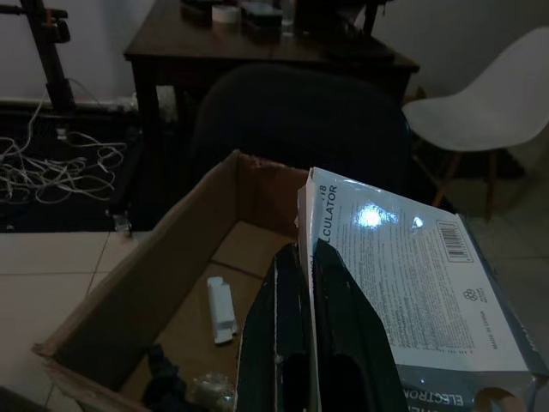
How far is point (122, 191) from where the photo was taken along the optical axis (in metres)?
1.190

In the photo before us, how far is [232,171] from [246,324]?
590mm

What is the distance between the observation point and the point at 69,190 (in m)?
1.339

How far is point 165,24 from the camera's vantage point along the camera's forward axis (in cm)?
94.2

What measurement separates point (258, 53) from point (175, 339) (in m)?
0.644

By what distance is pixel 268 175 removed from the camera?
64.8 cm

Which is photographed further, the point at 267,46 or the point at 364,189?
the point at 267,46

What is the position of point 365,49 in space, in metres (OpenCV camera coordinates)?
(0.232, -0.388, 0.886)

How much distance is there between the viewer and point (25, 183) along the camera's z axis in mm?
1331

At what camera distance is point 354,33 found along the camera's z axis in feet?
3.329

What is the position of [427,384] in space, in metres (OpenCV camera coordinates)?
(0.045, 0.053, 0.101)

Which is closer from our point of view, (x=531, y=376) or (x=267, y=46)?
(x=531, y=376)

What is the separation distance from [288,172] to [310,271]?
0.550 metres

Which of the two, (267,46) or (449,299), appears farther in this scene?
(267,46)

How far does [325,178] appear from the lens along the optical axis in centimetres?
13.0

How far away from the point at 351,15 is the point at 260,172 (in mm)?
830

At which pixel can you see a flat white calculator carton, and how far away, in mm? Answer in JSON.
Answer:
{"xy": [404, 282], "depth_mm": 126}

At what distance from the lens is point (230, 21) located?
3.316 ft
